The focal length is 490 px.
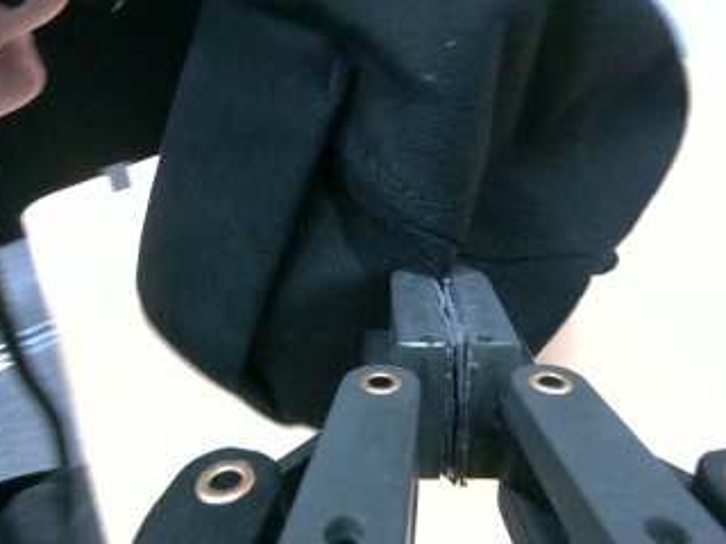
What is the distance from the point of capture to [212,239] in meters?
0.131

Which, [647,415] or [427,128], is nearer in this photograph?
[427,128]

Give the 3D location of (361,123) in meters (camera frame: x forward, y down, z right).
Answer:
(0.102, -0.031, 0.000)

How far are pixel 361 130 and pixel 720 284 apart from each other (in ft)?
0.794

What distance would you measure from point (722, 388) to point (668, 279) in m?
0.070

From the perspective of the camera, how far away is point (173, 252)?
5.36 inches

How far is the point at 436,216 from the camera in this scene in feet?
0.321

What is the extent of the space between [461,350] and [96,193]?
1.348 feet

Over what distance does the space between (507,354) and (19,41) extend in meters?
0.155

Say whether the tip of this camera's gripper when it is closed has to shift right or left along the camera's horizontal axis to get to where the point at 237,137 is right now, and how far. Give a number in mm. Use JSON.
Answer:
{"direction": "left", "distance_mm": 47}

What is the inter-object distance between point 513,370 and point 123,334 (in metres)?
0.260

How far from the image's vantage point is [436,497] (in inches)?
7.47

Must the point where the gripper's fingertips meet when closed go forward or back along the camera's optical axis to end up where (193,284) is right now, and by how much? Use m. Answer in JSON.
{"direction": "forward", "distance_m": 0.024}

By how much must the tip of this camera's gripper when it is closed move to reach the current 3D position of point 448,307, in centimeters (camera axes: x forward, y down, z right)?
(-1.9, 0.0, 0.1)

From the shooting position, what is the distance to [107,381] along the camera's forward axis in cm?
25.9

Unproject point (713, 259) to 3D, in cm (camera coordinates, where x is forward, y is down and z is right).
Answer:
(26.2, -0.7, 19.5)

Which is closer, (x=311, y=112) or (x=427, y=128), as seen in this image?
(x=427, y=128)

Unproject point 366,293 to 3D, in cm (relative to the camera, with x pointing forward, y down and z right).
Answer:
(11.0, 0.5, 0.1)

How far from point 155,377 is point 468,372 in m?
0.220

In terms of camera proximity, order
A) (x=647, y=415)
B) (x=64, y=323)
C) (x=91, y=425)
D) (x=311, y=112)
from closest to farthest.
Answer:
(x=311, y=112)
(x=647, y=415)
(x=91, y=425)
(x=64, y=323)

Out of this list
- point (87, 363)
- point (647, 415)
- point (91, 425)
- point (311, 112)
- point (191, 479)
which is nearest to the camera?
point (191, 479)

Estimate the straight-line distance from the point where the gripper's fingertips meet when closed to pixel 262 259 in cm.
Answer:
4.5

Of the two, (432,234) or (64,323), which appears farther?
(64,323)

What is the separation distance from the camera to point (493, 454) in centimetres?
8.0

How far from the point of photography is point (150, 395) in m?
0.249

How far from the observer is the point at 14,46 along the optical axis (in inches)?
5.56

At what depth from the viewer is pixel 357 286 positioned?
109mm
